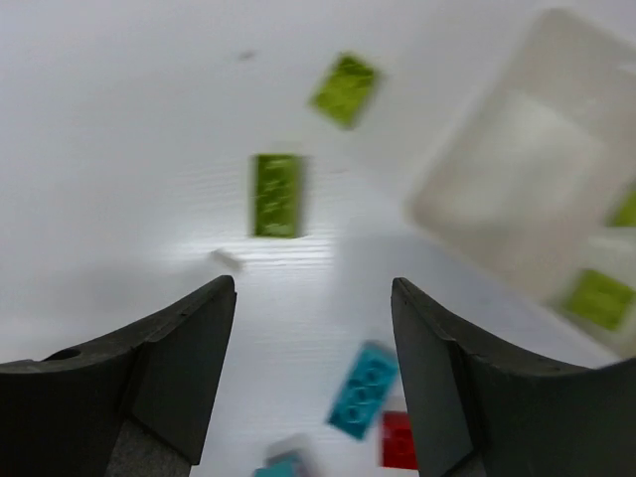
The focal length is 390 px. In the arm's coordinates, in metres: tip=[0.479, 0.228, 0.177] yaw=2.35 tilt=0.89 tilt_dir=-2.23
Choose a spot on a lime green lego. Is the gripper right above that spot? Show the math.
Lime green lego: pixel (601, 300)
Where the gripper would land: (353, 262)
Error right in the image ≈ 0.181 m
Error up in the image ≈ -0.026 m
Image right, in the arm's axes = (cos(yaw), sin(yaw)) = (cos(2.35), sin(2.35)) = (-0.703, 0.711)
Image up, in the arm's axes = (-sin(yaw), cos(yaw)) = (-0.711, -0.703)
Move = error right × image right + error up × image up = 0.181 × (-0.703, 0.711) + (-0.026) × (-0.711, -0.703) = (-0.109, 0.147) m
Target = tip + move = (0.479, 0.228) + (-0.109, 0.147) = (0.370, 0.375) m
Distance to move = √((-0.109)² + 0.147²) = 0.183 m
Lined up (within 0.02 m)? 0.183 ≥ 0.02, so no
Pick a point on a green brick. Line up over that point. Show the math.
Green brick: pixel (276, 186)
Where the gripper would land: (353, 262)
Error right in the image ≈ -0.057 m
Error up in the image ≈ 0.058 m
Image right, in the arm's axes = (cos(yaw), sin(yaw)) = (cos(2.35), sin(2.35)) = (-0.703, 0.711)
Image up, in the arm's axes = (-sin(yaw), cos(yaw)) = (-0.711, -0.703)
Move = error right × image right + error up × image up = -0.057 × (-0.703, 0.711) + 0.058 × (-0.711, -0.703) = (-0.001, -0.081) m
Target = tip + move = (0.479, 0.228) + (-0.001, -0.081) = (0.478, 0.147) m
Distance to move = √((-0.001)² + (-0.081)²) = 0.081 m
Lined up before moving (within 0.02 m)? 0.081 ≥ 0.02, so no
